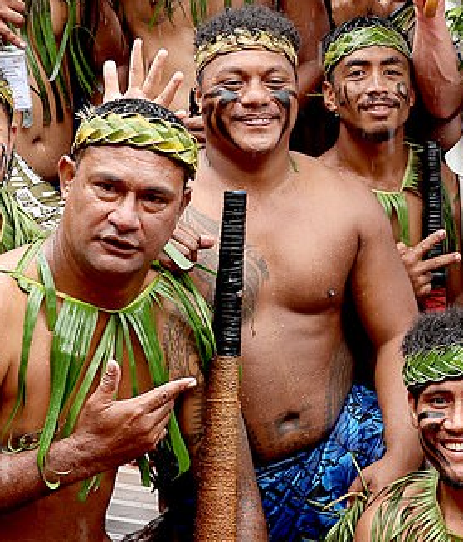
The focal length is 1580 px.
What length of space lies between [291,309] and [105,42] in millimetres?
1102

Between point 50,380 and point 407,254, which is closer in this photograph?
point 50,380

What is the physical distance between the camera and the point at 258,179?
13.5 feet

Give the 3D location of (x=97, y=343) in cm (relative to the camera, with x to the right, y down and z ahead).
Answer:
(-29, 16, 348)

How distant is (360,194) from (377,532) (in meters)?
1.12

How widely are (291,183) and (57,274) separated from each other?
2.95ft

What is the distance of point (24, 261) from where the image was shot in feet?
11.5

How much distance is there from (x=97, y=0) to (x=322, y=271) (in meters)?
1.16

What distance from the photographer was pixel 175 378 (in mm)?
3598

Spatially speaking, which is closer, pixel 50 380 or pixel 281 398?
pixel 50 380

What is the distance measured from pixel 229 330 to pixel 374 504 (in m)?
0.50

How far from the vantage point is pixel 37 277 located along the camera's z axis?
3.48m

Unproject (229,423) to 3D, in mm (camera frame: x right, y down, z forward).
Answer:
(-4, 339, 3572)

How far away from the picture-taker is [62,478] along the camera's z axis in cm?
328

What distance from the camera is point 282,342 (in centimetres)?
407

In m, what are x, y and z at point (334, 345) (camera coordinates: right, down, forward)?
(0.27, 0.19, 4.16)

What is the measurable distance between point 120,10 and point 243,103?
0.83 m

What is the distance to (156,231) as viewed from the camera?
3.41 metres

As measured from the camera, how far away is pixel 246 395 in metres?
4.05

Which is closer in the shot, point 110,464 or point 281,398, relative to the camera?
point 110,464

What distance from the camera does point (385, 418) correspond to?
4.00m
